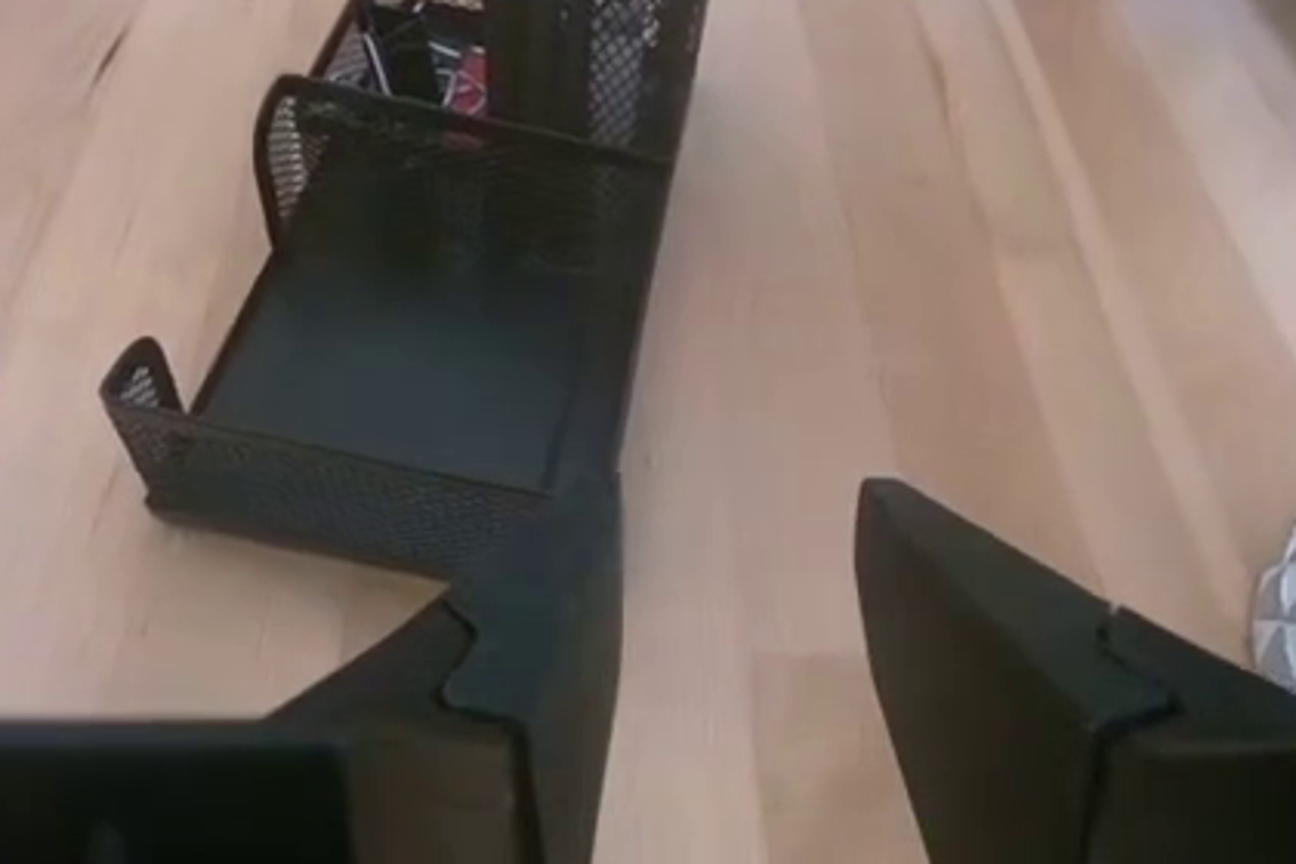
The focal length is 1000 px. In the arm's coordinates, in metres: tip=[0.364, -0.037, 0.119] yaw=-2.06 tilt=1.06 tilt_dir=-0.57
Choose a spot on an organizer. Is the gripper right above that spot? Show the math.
Organizer: at (433, 359)
Going straight down, the gripper lands at: (616, 854)
Offset right in the image ≈ -0.053 m
Offset up in the image ≈ 0.118 m
Image right, in the arm's axes = (cos(yaw), sin(yaw)) = (cos(-2.06), sin(-2.06)) = (-0.470, -0.883)
Image up, in the arm's axes = (-sin(yaw), cos(yaw)) = (0.883, -0.470)
Move = offset right × image right + offset up × image up = -0.053 × (-0.470, -0.883) + 0.118 × (0.883, -0.470) = (0.129, -0.009) m
Target = tip + move = (0.364, -0.037) + (0.129, -0.009) = (0.493, -0.046) m
Length of the move = √(0.129² + (-0.009)²) = 0.129 m
Lined up (within 0.02 m)? 0.129 ≥ 0.02, so no
